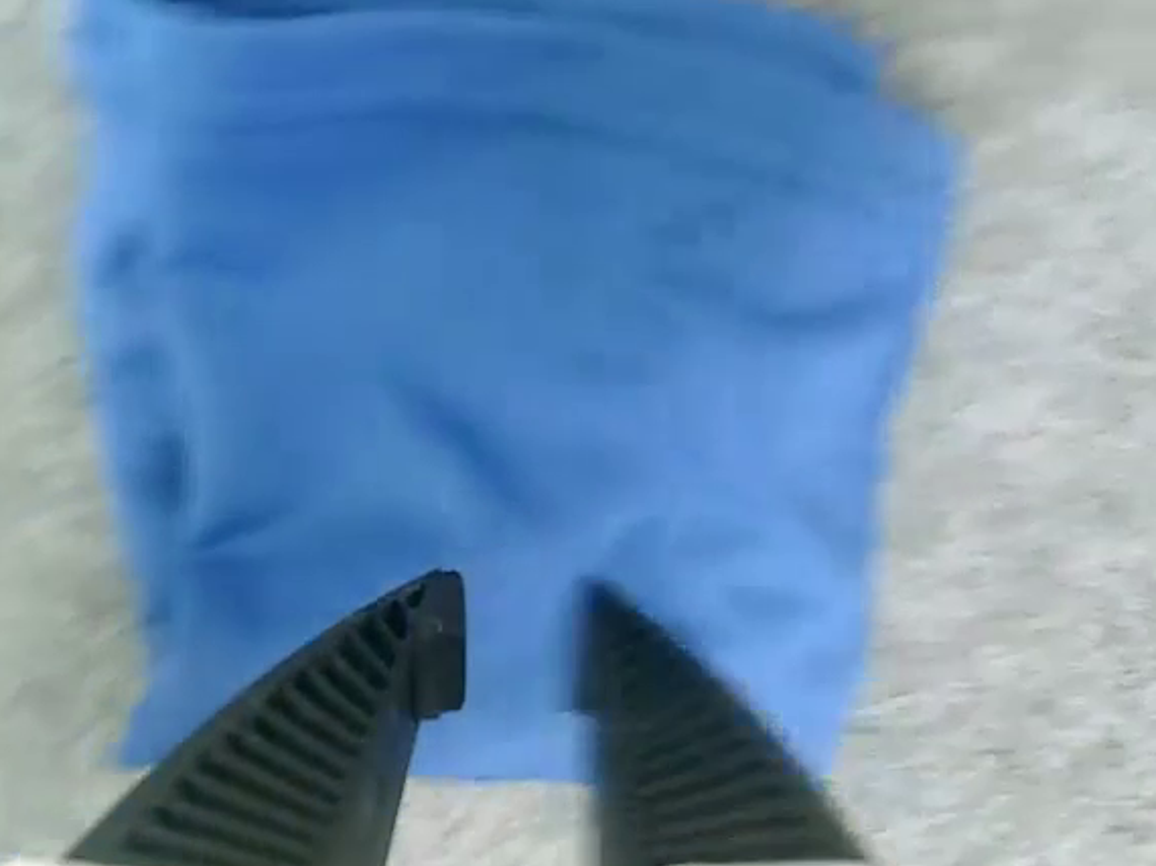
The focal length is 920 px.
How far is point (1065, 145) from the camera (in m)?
0.189
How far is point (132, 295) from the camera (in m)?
0.178
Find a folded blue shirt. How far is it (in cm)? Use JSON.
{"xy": [508, 347], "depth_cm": 18.6}
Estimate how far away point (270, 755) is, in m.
0.094
